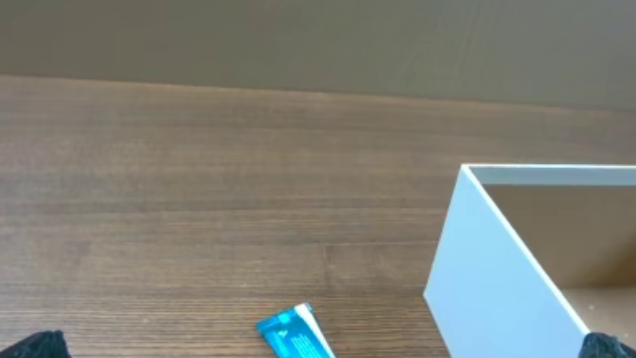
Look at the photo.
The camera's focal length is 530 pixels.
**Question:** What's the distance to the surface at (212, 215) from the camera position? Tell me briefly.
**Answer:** 40.3 cm or so.

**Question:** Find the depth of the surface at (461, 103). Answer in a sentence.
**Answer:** It's 64.1 cm away.

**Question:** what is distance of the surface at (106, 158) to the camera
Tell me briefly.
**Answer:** Roughly 45.3 cm.

